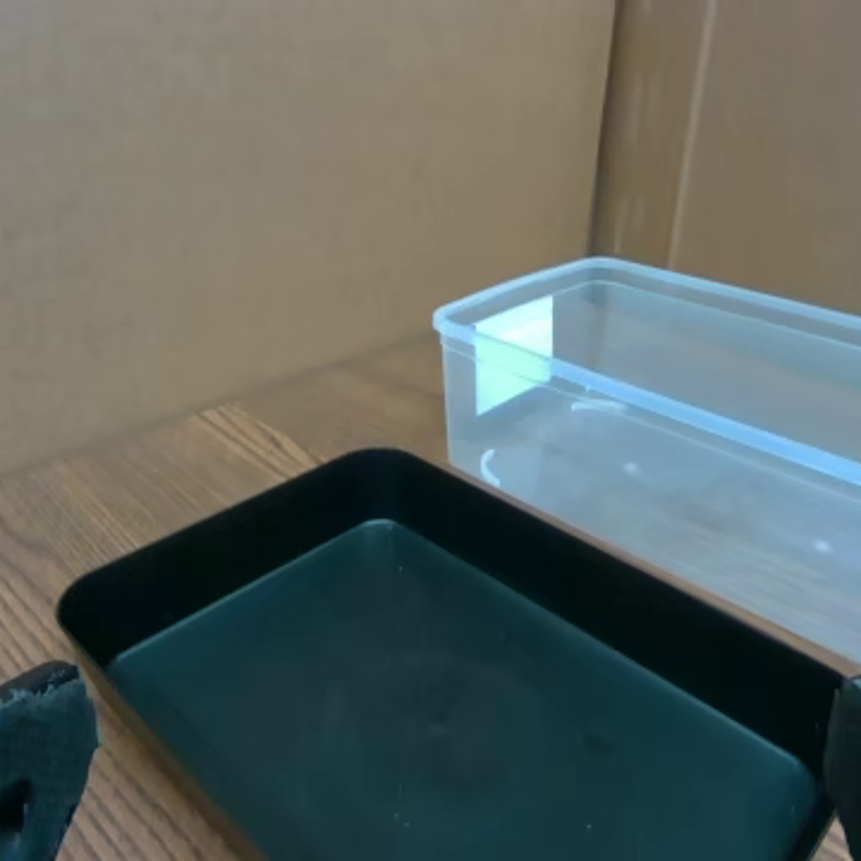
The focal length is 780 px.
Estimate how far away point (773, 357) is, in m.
0.488
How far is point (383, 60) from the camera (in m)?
0.561
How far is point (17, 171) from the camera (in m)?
0.425
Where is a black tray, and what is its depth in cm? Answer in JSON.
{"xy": [474, 701], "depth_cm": 32.2}
